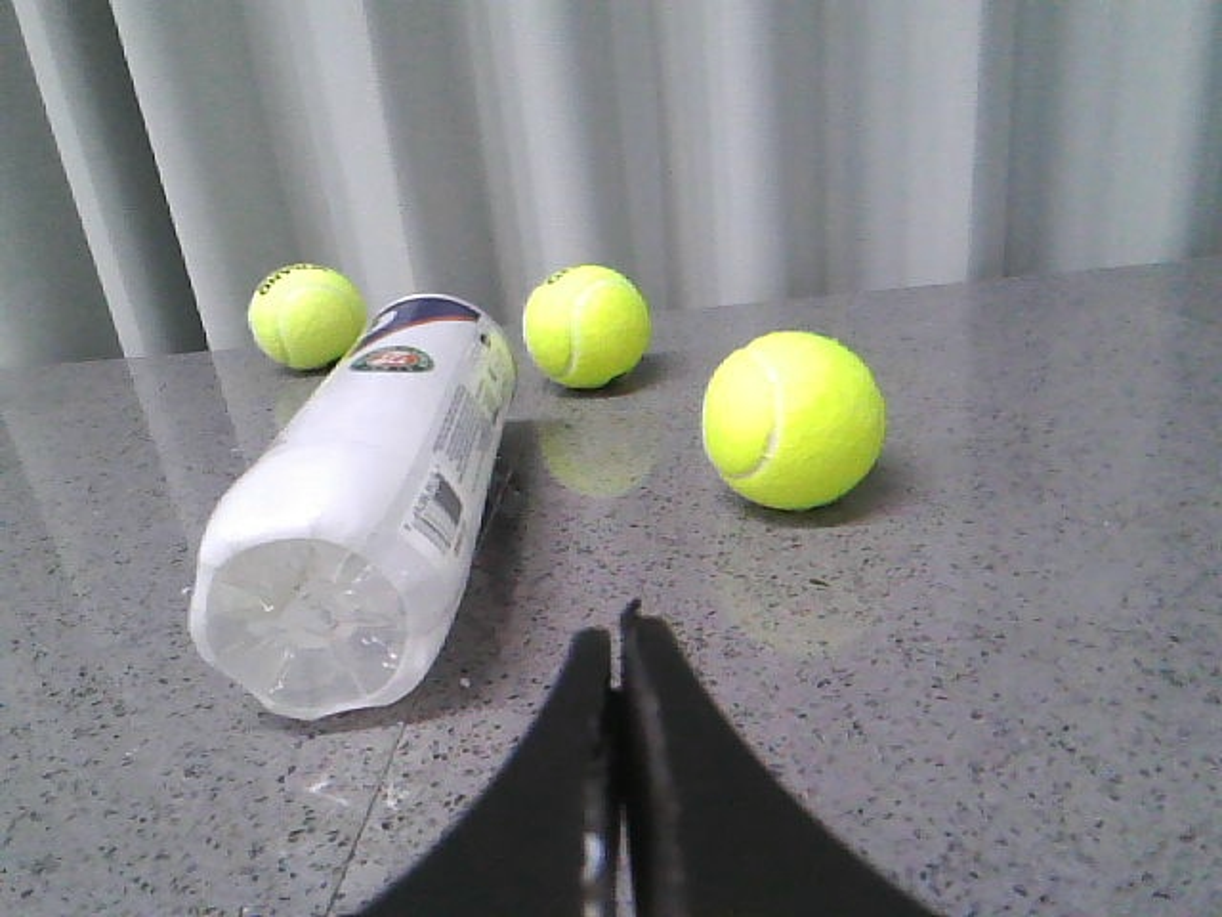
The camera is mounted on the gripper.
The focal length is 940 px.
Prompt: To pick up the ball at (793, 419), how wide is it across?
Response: 6.7 cm

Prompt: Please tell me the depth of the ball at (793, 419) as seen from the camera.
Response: 32.5 cm

